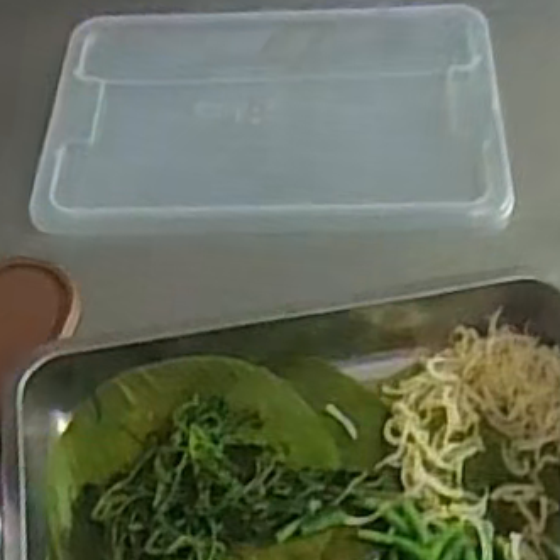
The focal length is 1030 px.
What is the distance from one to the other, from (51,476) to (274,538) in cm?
15.8

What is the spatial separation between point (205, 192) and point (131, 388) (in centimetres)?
21.2

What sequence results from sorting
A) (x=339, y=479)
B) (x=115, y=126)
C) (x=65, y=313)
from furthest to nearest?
(x=115, y=126), (x=65, y=313), (x=339, y=479)

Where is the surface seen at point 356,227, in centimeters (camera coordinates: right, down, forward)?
(6.0, -4.1, 81.9)

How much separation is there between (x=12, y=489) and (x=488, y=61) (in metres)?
0.565

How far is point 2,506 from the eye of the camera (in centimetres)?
60.2

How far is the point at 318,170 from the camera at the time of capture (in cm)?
86.8

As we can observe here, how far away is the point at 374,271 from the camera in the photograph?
31.73 inches

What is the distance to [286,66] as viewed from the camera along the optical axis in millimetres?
948

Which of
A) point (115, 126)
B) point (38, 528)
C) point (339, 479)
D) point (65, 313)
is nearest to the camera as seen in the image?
point (38, 528)

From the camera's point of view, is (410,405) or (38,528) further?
(410,405)

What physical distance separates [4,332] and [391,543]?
325 mm

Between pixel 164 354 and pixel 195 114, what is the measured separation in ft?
0.906

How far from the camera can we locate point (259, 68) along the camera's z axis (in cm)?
94.8

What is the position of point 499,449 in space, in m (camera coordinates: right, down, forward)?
(0.147, 0.113, 0.690)

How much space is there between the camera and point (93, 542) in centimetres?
63.6

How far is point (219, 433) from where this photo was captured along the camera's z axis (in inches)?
27.21

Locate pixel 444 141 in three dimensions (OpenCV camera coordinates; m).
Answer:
(0.136, -0.115, 0.872)

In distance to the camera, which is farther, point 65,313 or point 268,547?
point 65,313

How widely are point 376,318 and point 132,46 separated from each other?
1.252 ft

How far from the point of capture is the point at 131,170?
2.857 ft

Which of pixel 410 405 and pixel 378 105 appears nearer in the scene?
pixel 410 405

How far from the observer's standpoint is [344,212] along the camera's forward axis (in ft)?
2.710
